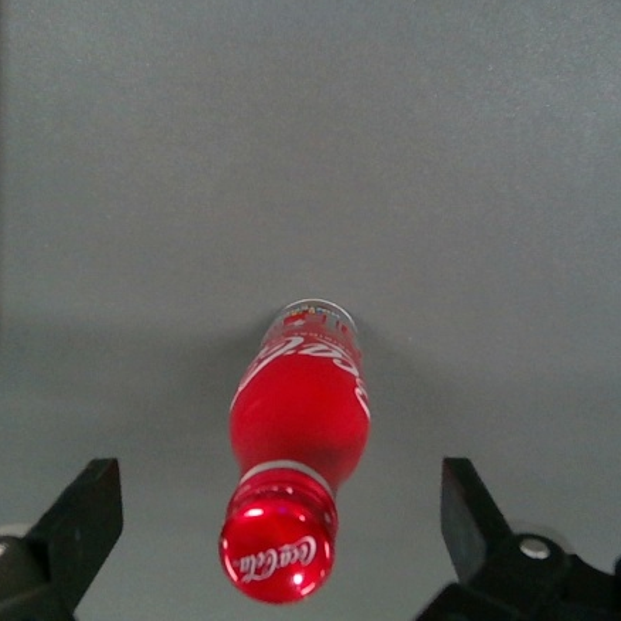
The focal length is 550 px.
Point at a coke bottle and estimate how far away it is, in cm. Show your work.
Position in the image: (298, 407)
Edge pixels: (233, 446), (359, 456)
Span in pixels = √((359 - 233)² + (456 - 446)²) = 126 px
True span ≈ 4.2 cm
Distance from the camera = focal length · true span / span in pixels = 550 · 4.2 / 126 = 18.3 cm
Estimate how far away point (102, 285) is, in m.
0.307
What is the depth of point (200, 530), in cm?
32.9
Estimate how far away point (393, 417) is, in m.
0.315
